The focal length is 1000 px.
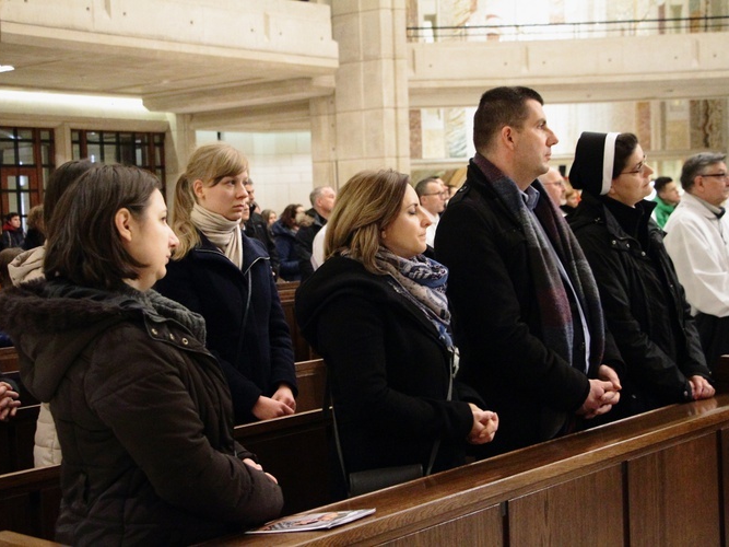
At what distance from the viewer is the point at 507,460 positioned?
270 centimetres

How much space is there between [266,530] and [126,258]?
64cm

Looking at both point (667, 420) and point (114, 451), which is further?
point (667, 420)

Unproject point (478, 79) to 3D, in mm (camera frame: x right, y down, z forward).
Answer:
(1909, -3259, 16760)

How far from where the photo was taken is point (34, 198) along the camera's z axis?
16277 millimetres

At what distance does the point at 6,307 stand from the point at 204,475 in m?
0.52

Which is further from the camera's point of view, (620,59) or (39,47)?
(620,59)

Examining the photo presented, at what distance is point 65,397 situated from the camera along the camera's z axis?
1.96 m

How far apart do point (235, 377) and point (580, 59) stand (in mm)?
14738

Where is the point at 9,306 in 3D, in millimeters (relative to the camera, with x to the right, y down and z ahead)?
(-700, 66, 1953)

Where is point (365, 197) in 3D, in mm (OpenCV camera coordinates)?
(3, -217, 2842)

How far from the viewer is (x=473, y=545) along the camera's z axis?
234 cm

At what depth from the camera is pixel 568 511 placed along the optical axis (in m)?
2.59

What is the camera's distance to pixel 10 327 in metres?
1.96

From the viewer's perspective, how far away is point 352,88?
51.0 feet

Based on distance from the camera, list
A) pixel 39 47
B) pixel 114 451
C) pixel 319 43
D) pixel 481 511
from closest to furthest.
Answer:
pixel 114 451, pixel 481 511, pixel 39 47, pixel 319 43

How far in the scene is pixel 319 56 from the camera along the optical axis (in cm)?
1475

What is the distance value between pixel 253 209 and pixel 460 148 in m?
12.4

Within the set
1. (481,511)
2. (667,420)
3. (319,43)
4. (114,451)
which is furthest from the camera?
(319,43)

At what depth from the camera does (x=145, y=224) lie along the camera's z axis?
6.70ft

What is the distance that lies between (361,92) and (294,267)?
6.50 m

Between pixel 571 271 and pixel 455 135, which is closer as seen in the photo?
pixel 571 271

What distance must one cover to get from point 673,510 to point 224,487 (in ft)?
5.17
